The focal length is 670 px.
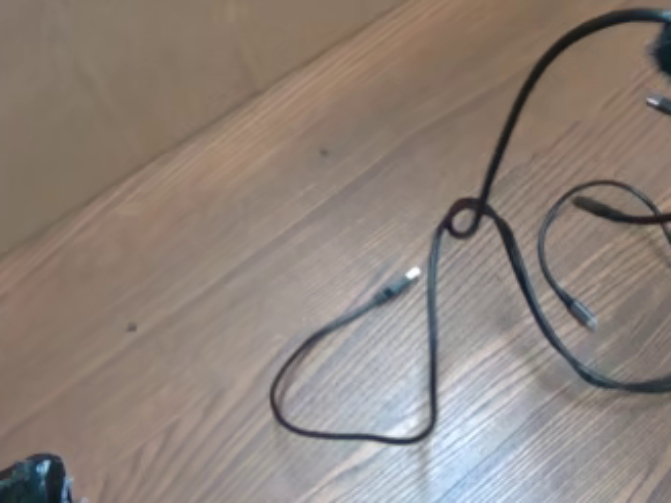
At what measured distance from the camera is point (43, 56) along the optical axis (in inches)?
22.87

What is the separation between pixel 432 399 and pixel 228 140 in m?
0.355

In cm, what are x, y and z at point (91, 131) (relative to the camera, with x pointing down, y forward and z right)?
(-11.4, 65.9, -23.0)

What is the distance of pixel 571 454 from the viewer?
1.748 feet

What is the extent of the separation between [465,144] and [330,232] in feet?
0.562

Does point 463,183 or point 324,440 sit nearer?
point 324,440

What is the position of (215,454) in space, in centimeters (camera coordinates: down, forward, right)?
(17.3, 57.4, -10.0)

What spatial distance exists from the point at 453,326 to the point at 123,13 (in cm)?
39.8

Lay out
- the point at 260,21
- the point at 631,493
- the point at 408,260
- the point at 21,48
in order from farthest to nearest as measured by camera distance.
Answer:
1. the point at 260,21
2. the point at 408,260
3. the point at 21,48
4. the point at 631,493

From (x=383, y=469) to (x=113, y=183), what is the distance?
408mm

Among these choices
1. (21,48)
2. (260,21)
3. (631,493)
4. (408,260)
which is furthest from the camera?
(260,21)

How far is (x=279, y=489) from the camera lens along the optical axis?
0.554 metres

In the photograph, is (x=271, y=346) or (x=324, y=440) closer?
(x=324, y=440)

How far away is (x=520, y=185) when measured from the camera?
65.8cm

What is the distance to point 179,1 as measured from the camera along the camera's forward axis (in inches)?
24.35

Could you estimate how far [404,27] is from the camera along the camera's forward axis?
77.7cm

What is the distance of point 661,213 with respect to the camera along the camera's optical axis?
2.044 ft

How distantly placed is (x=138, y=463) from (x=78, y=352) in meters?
0.123

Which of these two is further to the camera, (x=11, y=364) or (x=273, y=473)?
(x=11, y=364)

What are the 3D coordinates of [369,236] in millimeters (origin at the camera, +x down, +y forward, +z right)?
(-15, 654, 35)

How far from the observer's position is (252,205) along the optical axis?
27.08 inches

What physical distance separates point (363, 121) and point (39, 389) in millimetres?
408

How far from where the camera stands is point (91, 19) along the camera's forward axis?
1.909 feet
